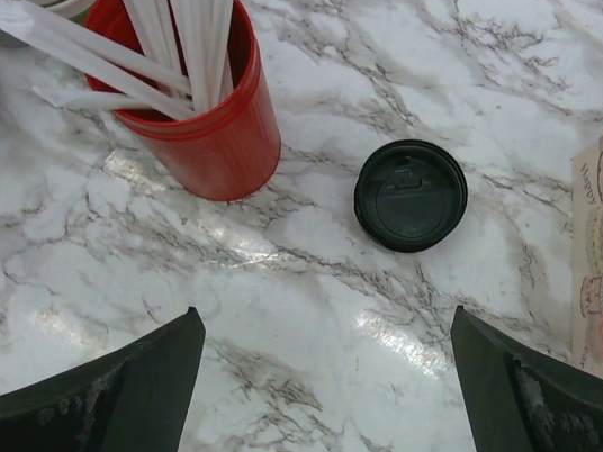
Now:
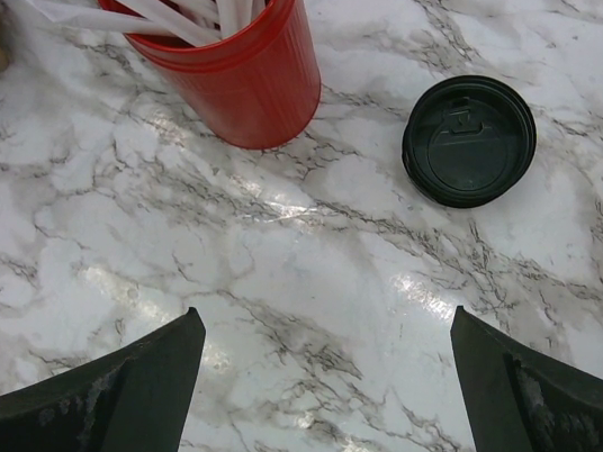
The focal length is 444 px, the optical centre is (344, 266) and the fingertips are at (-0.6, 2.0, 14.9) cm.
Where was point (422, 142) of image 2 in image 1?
[371, 195]
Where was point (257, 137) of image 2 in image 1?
[223, 191]
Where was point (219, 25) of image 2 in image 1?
[192, 96]
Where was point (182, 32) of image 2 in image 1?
[160, 105]
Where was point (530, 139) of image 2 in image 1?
[463, 193]
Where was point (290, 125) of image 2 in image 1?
[254, 180]
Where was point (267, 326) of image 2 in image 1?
[232, 364]
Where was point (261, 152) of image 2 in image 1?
[227, 203]
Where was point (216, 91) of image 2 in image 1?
[189, 154]
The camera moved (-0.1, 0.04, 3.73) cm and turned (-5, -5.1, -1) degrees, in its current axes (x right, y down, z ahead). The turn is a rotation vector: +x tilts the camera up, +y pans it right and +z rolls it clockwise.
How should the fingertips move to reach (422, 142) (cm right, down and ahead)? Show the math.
In image 1: (371, 195)
Lens distortion: small
Corrected for the turn = (371, 195) rotated by (5, 5.1, 1) degrees = (413, 155)
Parallax in y = 155 - 142 = 13 px
Pixels from centre = 155 - 266 = -111 px
Depth = (focal length × move down - pixels from centre × move ahead) / parallax = (444 × 0.04 - (-111) × 3.73) / 13 = (17.76 - (-414.03)) / 13 = 431.79 / 13 = 33.2 cm
Right of the camera = (x - centre x) × depth / focal length = (422 - 344) × 33.2 / 444 = 5.8 cm
Down from the camera = (y - centre y) × depth / focal length = (142 - 266) × 33.2 / 444 = -9.3 cm
Offset = (right, down, depth) - fingertips = (5.8, -9.3, 33.2) - (-0.6, 2.0, 14.9) = (6.4, -11.3, 18.3) cm
Between the fingers? no
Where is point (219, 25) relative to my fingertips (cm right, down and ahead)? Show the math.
In image 1: (192, 96)
Lens distortion: small
Corrected for the turn = (192, 96) rotated by (5, 5.1, 1) degrees = (233, 53)
Parallax in y = 53 - 25 = 28 px
Pixels from centre = 53 - 266 = -213 px
Depth = (focal length × move down - pixels from centre × move ahead) / parallax = (444 × 0.04 - (-213) × 3.73) / 28 = (17.76 - (-794.49)) / 28 = 812.25 / 28 = 29.0 cm
Right of the camera ≈ -8.2 cm
Down from the camera ≈ -16.0 cm
Offset = (right, down, depth) - fingertips = (-8.2, -16.0, 29.0) - (-0.6, 2.0, 14.9) = (-7.6, -18.0, 14.1) cm
Between the fingers? no
